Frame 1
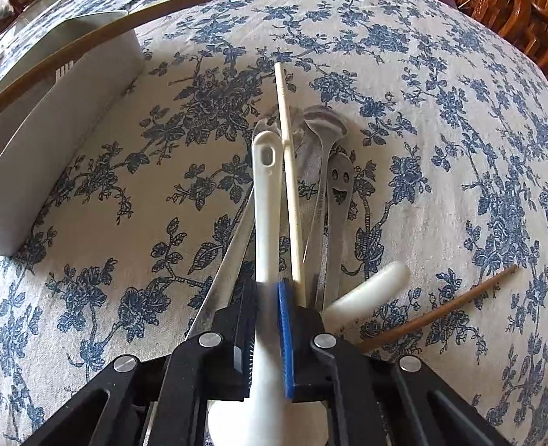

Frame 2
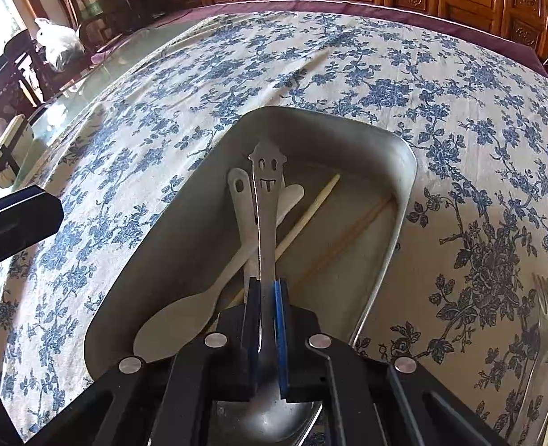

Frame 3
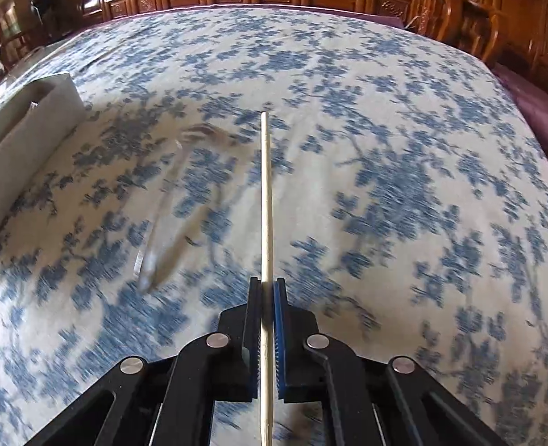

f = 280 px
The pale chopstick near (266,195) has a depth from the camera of 6.3 inches.
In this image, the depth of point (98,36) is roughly 17.8 inches.
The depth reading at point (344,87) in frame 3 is 9.6 inches.
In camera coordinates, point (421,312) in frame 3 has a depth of 5.0 inches.
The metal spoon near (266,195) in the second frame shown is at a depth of 5.8 inches.
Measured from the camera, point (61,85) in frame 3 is 7.3 inches away.
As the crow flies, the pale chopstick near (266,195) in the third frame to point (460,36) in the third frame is 25.7 inches.
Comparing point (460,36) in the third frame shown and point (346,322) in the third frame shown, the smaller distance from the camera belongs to point (346,322) in the third frame shown.
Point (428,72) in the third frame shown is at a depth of 11.3 inches.
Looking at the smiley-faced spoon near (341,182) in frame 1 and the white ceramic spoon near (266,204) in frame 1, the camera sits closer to the white ceramic spoon.
